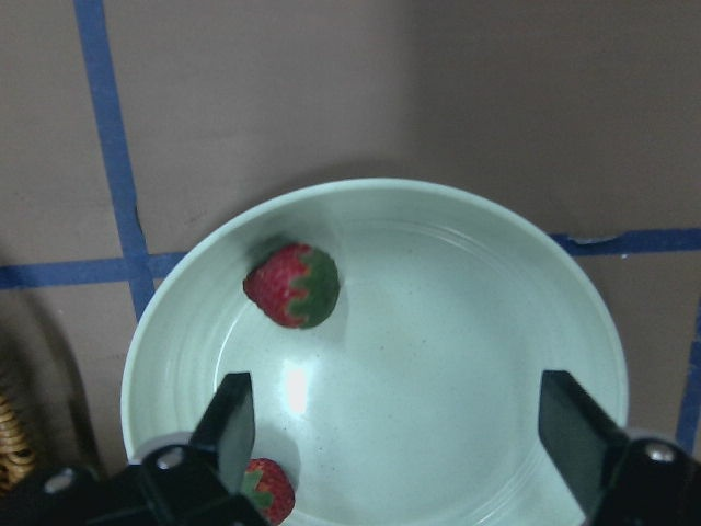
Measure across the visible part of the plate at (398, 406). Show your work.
True span ≈ 18.2 cm
Opposite edges: (129, 352), (621, 352)
Apparent span = 621 − 129 = 492 px
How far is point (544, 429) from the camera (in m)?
0.14
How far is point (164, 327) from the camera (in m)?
0.19
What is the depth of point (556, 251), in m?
0.18
